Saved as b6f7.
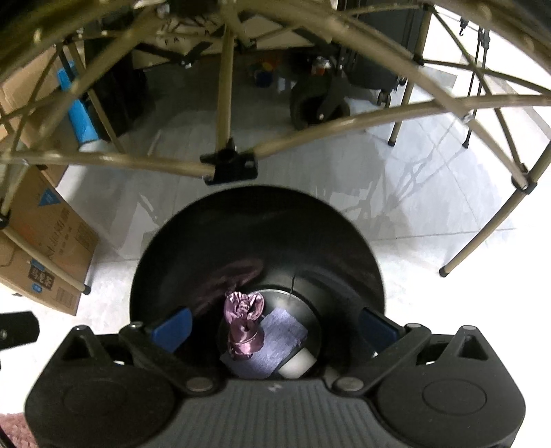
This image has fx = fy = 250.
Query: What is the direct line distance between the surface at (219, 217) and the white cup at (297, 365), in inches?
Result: 10.5 inches
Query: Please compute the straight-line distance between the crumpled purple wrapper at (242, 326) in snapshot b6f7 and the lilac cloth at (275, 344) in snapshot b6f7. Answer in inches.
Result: 2.6 inches
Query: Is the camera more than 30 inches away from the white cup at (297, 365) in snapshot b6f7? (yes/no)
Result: no
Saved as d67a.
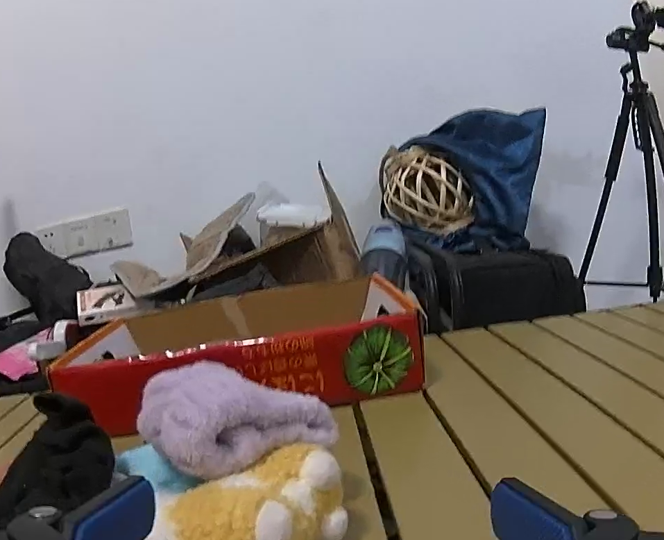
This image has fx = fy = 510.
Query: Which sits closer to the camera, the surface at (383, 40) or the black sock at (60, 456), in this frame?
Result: the black sock at (60, 456)
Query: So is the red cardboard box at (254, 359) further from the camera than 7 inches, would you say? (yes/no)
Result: yes
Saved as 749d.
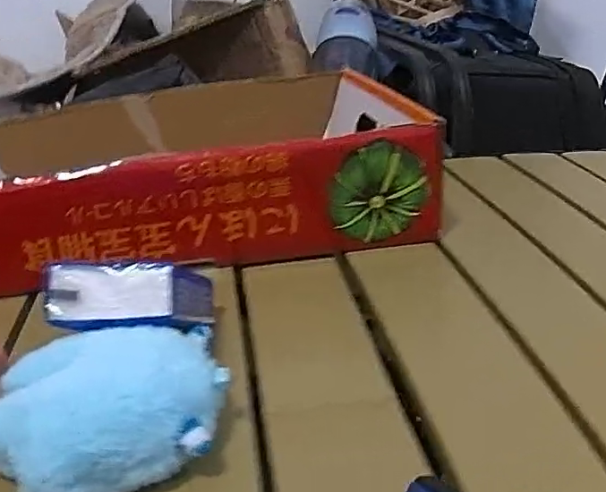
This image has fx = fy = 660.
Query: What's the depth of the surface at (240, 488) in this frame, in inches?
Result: 8.1 inches
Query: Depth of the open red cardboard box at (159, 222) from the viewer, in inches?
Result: 13.9 inches
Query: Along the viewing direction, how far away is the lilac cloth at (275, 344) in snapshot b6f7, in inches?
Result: 15.5 inches
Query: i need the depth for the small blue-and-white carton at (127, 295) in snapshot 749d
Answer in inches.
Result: 9.5 inches
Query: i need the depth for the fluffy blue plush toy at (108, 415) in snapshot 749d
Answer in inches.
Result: 7.7 inches
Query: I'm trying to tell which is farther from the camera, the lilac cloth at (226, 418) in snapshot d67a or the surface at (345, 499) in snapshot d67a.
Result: the surface at (345, 499) in snapshot d67a
